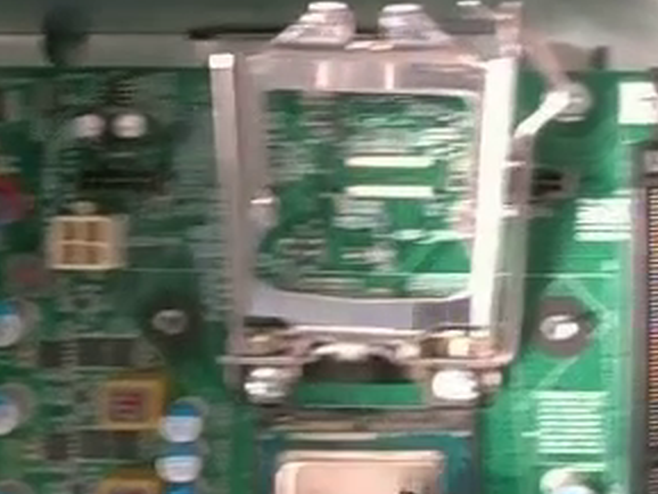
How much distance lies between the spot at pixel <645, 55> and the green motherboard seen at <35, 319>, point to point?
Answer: ~132 millimetres
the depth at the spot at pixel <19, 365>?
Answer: ~178 millimetres
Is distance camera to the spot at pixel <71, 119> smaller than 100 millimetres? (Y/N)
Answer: N
